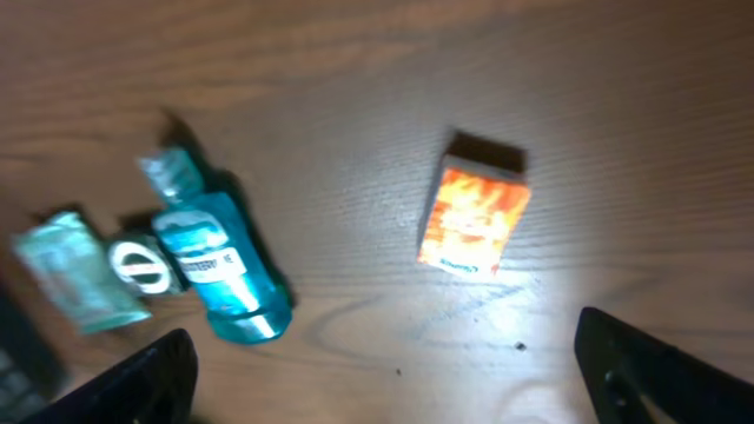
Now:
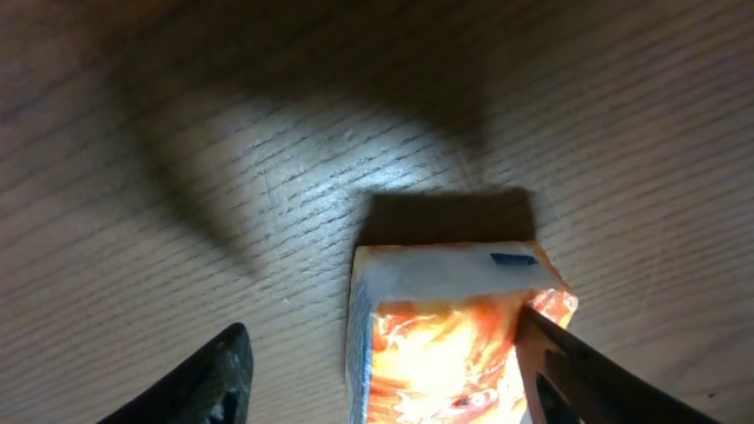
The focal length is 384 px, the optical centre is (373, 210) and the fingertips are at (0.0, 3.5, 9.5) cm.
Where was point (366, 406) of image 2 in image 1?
[431, 217]
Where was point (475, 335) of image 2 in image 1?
[481, 192]
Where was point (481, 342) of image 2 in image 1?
[483, 196]
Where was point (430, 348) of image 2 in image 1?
[461, 190]
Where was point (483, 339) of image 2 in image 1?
[484, 196]
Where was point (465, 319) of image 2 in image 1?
[478, 182]
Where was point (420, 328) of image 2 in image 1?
[459, 179]
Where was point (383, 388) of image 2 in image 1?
[438, 206]
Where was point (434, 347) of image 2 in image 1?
[463, 191]
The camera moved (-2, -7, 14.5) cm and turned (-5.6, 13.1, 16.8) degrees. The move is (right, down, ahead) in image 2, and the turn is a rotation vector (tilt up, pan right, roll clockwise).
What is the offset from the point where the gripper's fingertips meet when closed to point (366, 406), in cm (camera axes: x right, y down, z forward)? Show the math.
Match in image 1: (431, 217)
Lens distortion: small
Without the rotation = (431, 217) rotated by (5.6, -13.1, -16.8) degrees = (338, 176)
Disparity in y = 176 - 406 = -230 px
Pixels from centre = 176 - 210 = -34 px
Depth = (focal length × move down - pixels from centre × move ahead) / disparity = (384 × (-7) - (-34) × 14.5) / (-230) = (-2688 - (-493)) / (-230) = -2195 / (-230) = 9.5 cm
Right of the camera = (x - centre x) × depth / focal length = (366 - 373) × 9.5 / 384 = -0.2 cm
Down from the camera = (y - centre y) × depth / focal length = (406 - 210) × 9.5 / 384 = 4.8 cm
From the fingertips = (right, down, depth) - fingertips = (-0.2, 4.8, 9.5) - (0.0, 3.5, 9.5) = (-0.2, 1.3, 0.0) cm
Between the fingers? maybe
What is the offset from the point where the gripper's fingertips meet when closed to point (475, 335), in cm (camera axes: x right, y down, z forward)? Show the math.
Match in image 1: (481, 192)
Lens distortion: small
Without the rotation = (481, 192) rotated by (5.6, -13.1, -16.8) degrees = (377, 138)
Disparity in y = 138 - 335 = -197 px
Pixels from centre = 138 - 210 = -72 px
Depth = (focal length × move down - pixels from centre × move ahead) / disparity = (384 × (-7) - (-72) × 14.5) / (-197) = (-2688 - (-1044)) / (-197) = -1644 / (-197) = 8.3 cm
Right of the camera = (x - centre x) × depth / focal length = (475 - 373) × 8.3 / 384 = 2.2 cm
Down from the camera = (y - centre y) × depth / focal length = (335 - 210) × 8.3 / 384 = 2.7 cm
From the fingertips = (right, down, depth) - fingertips = (2.2, 2.7, 8.3) - (0.0, 3.5, 9.5) = (2.2, -0.8, -1.2) cm
Between the fingers? maybe
